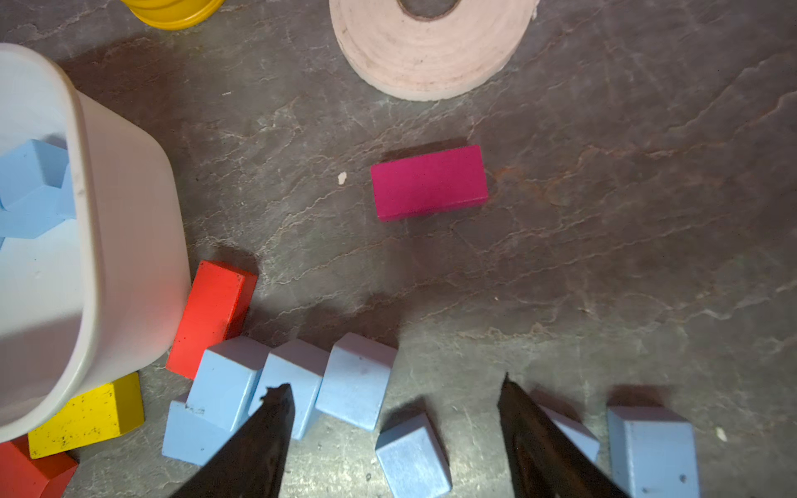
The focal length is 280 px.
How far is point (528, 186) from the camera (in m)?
0.159
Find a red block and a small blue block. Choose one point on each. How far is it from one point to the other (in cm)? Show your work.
Red block: pixel (222, 287), depth ≈ 15.8 cm
Small blue block: pixel (651, 438), depth ≈ 12.9 cm
Difference across the image ≈ 22.4 cm
Depth difference = 15.8 − 12.9 = 2.9 cm
Distance = √(difference across the image² + depth difference²) = √(22.4² + 2.9²) = 22.6 cm
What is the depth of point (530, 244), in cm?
15.6
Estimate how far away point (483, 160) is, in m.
0.163
